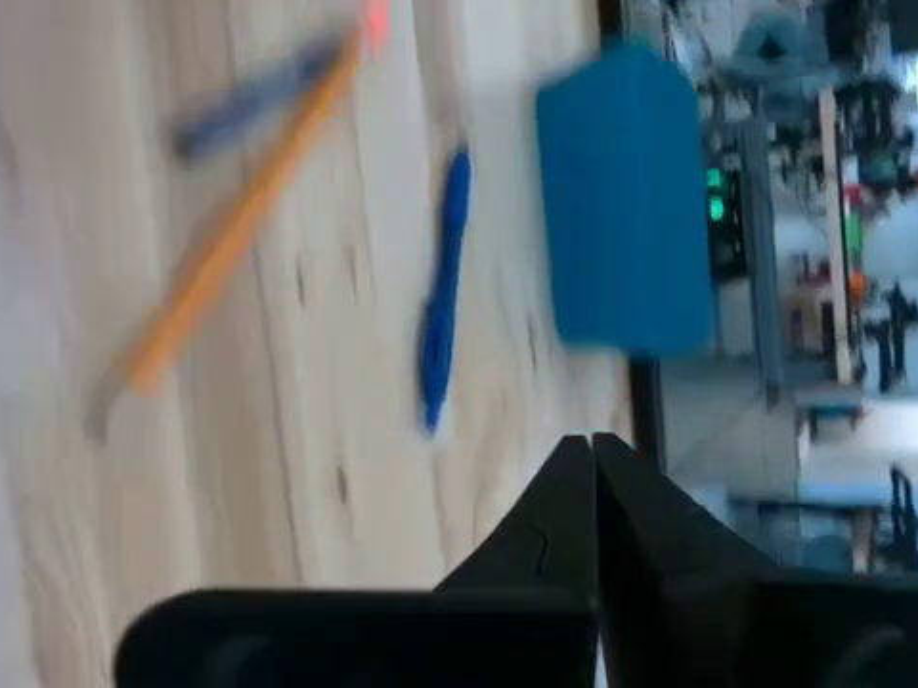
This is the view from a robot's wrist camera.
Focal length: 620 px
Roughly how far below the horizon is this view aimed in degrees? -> 36
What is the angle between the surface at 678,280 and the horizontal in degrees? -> 66
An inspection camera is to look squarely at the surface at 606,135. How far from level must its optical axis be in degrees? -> 5
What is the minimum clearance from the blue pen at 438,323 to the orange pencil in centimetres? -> 6.4
